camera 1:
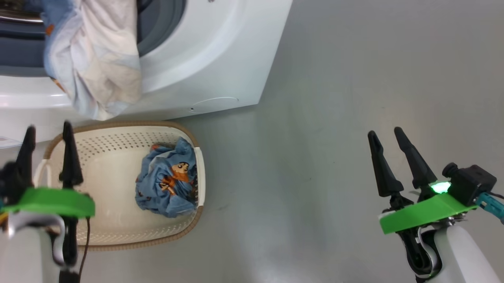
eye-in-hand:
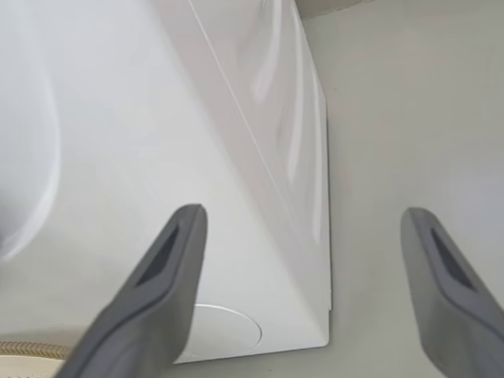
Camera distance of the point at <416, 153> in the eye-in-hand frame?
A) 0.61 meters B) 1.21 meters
A
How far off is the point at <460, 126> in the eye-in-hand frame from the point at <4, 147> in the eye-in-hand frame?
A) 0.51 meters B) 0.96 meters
A
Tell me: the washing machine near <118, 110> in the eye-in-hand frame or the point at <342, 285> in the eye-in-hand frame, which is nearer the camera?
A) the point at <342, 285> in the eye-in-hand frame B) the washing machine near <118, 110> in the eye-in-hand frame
B
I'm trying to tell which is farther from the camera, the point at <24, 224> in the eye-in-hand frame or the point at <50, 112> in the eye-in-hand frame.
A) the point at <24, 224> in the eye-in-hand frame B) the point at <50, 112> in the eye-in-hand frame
A
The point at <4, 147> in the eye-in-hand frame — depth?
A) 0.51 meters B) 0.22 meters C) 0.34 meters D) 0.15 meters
C
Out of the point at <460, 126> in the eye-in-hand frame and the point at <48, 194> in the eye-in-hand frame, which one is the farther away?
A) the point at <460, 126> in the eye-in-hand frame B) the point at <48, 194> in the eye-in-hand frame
A
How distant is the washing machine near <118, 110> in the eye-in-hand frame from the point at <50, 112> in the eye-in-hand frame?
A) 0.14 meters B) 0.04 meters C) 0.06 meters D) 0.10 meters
B
